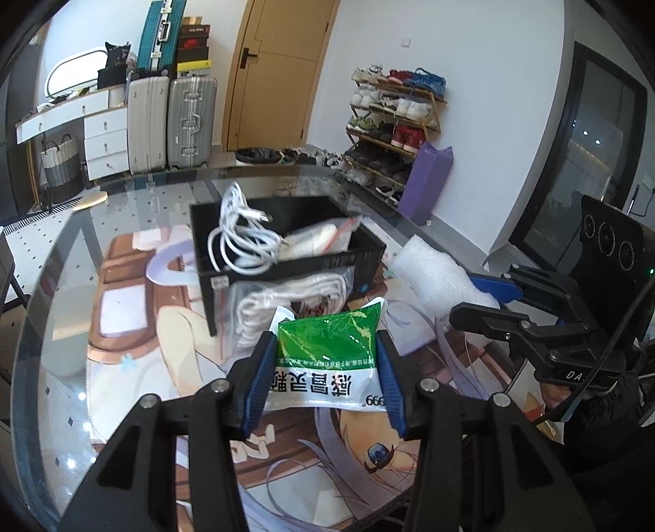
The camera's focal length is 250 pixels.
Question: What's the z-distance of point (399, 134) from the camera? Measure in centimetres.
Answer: The depth is 140.0 centimetres.

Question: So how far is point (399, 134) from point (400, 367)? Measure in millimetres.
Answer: About 1667 millimetres apart.

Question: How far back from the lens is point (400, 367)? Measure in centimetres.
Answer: Its depth is about 8.9 centimetres.

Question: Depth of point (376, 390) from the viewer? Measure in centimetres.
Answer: I'd say 10.5 centimetres.

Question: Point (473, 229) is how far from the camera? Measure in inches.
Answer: Looks like 56.0 inches.

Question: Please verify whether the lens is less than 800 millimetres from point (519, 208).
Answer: nope

